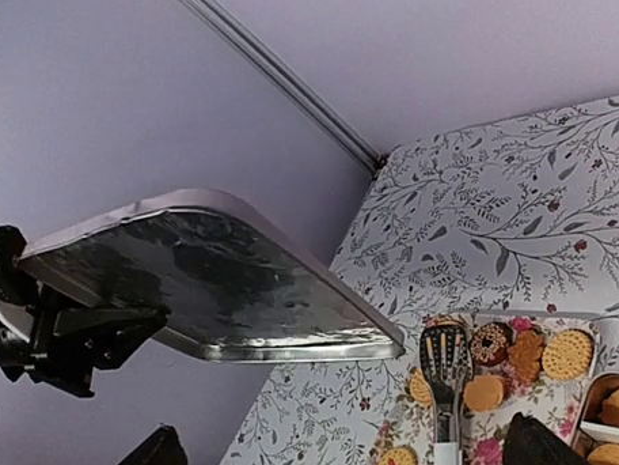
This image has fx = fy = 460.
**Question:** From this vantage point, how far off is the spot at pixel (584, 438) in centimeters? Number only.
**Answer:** 28.3

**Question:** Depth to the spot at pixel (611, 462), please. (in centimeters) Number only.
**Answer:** 26.2

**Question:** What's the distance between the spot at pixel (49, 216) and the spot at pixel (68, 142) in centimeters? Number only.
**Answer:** 11.5

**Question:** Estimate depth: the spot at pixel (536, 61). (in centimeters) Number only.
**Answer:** 53.1

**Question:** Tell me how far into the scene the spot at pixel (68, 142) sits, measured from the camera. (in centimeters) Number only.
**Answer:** 62.6

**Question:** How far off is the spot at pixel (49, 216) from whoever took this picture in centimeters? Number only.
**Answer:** 61.0

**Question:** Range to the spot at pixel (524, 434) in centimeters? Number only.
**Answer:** 8.5

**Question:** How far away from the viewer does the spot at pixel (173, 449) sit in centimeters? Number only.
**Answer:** 9.3

